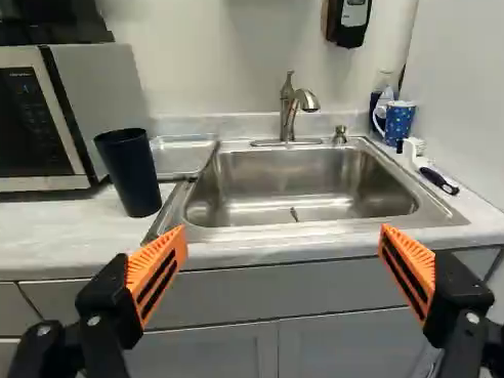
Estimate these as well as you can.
Next: overall length of the dark cup. No need to be exact.

19 centimeters.

What's nearer the camera in this picture, the sink or the microwave?

The microwave.

